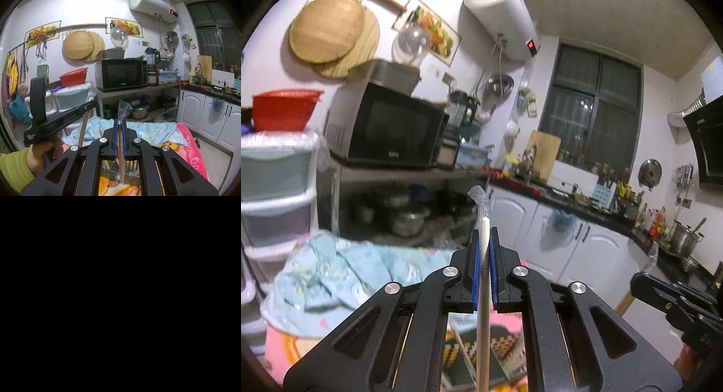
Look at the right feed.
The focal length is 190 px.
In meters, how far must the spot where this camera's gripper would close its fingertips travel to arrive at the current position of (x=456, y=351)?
0.217

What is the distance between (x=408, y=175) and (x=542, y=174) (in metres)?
1.451

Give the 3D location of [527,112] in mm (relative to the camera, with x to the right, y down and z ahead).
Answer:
(501, -867, 1861)

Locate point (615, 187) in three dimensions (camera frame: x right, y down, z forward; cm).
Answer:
(136.1, -4.5, 154.2)

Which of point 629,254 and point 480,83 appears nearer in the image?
point 629,254

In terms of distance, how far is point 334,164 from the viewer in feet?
1.436

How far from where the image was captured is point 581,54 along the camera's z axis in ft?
5.312

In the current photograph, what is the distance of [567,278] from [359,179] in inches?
61.43

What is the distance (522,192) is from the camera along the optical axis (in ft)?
4.599

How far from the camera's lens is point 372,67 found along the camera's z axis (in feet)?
1.421

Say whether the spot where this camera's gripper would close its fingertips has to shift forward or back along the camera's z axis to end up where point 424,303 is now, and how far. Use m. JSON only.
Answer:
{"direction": "back", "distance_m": 0.073}

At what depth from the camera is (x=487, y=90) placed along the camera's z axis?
1.595m

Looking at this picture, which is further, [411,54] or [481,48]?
[481,48]

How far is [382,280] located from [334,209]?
0.943 feet

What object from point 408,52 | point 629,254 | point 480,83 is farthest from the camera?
point 480,83

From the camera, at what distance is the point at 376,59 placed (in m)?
0.418

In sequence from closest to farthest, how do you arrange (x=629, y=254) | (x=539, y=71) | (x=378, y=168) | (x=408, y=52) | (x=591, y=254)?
(x=378, y=168) → (x=408, y=52) → (x=629, y=254) → (x=591, y=254) → (x=539, y=71)

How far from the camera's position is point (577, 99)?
176.0 centimetres

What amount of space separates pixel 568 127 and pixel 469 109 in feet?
4.614

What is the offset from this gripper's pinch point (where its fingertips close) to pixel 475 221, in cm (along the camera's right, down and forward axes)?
(-5.5, 21.2, 142.7)

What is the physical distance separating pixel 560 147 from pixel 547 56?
114.7 cm

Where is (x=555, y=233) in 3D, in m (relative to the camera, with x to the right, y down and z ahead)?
(0.562, 0.311, 1.320)

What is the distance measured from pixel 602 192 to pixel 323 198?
2197 mm

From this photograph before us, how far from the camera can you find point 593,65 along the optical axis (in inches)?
62.20

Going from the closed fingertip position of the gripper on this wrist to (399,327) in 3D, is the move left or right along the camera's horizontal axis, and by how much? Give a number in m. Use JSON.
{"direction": "left", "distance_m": 0.032}

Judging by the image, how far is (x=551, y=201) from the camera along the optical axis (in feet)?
4.323

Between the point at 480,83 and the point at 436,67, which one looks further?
the point at 480,83
